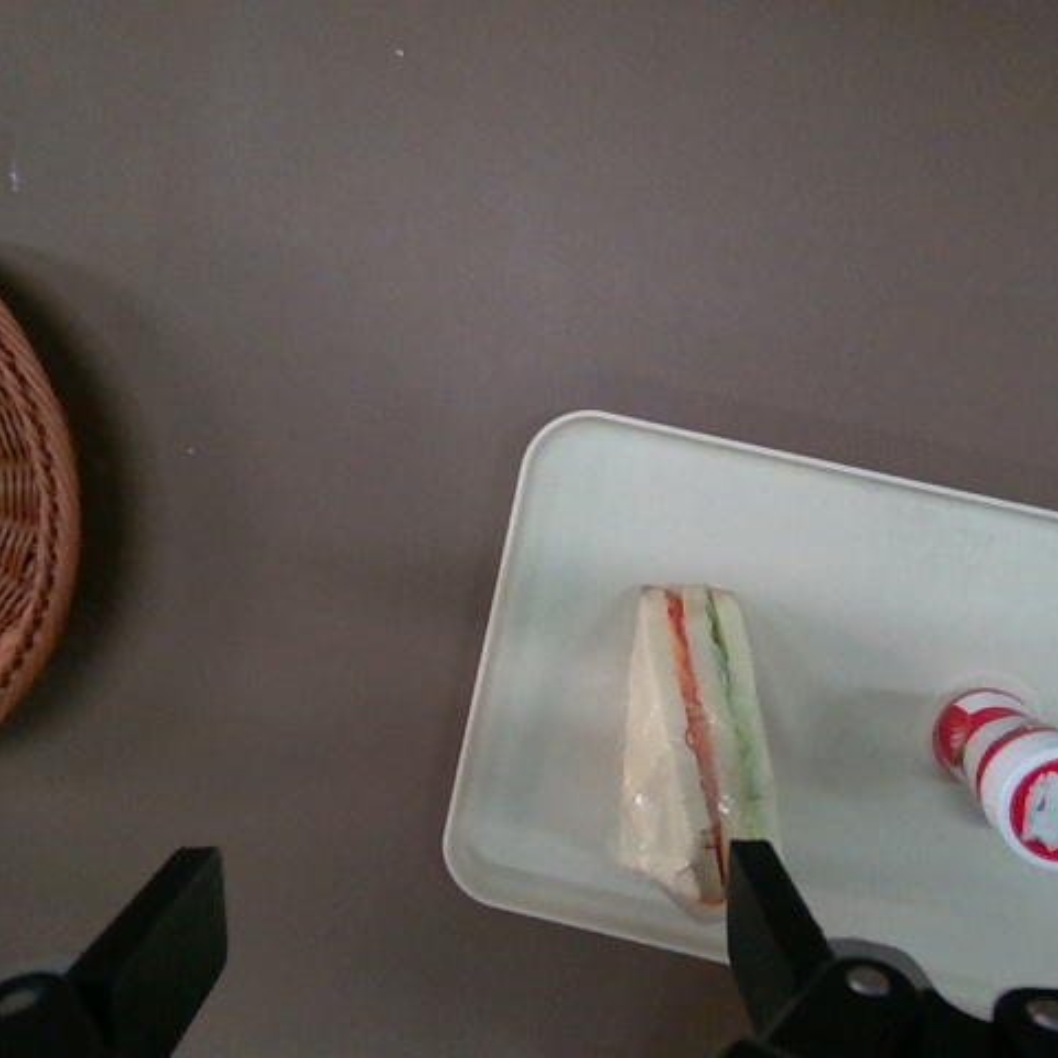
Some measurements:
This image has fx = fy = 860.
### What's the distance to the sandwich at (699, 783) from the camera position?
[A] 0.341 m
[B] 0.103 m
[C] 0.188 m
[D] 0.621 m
A

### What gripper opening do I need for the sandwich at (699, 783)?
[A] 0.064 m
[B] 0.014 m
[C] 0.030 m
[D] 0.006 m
A

